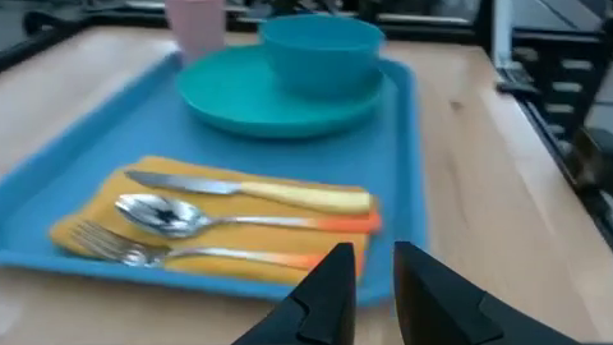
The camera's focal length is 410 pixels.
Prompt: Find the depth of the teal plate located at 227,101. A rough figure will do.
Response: Around 51 cm

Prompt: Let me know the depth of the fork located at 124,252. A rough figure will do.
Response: Around 30 cm

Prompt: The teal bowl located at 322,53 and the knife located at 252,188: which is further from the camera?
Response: The teal bowl

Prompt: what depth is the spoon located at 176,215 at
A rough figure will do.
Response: Around 32 cm

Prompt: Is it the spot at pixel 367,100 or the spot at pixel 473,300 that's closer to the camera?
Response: The spot at pixel 473,300

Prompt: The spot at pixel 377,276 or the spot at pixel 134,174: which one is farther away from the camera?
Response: The spot at pixel 134,174

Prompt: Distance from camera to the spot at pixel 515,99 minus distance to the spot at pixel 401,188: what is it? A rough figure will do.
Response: Around 18 cm

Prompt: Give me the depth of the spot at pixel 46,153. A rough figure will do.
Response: Around 39 cm

